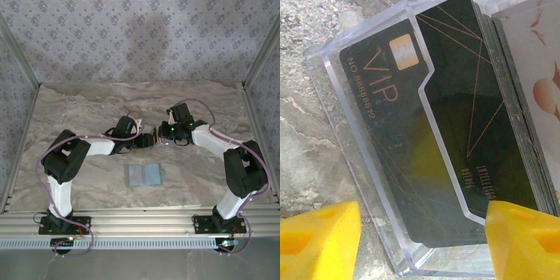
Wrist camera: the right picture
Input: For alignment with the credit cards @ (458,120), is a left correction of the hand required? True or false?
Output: false
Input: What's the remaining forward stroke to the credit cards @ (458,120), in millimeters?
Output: 19mm from the fingertips.
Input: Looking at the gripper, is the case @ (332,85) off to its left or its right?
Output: Left, no doubt.
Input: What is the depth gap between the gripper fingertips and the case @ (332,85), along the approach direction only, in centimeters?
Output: Something like 3.8cm.
